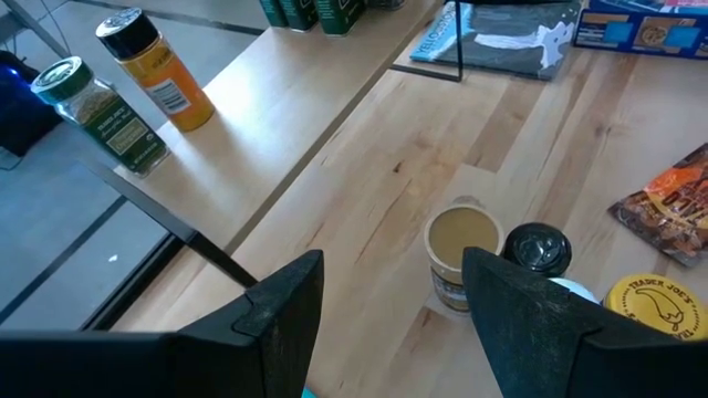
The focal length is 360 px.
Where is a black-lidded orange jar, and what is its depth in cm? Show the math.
Location: (158, 69)
Edge pixels: (138, 84), (176, 54)
Size in the image = √((176 - 138)² + (84 - 54)²) = 48 px
Physical size ≈ 4.5 cm
Distance from the camera = focal length · physical size / size in the image = 360 · 4.5 / 48 = 33.8 cm
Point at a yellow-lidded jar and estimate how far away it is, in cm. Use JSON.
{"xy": [655, 307], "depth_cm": 21.4}
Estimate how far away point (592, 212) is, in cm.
36.6
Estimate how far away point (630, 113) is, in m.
0.42
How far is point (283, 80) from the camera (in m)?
0.38
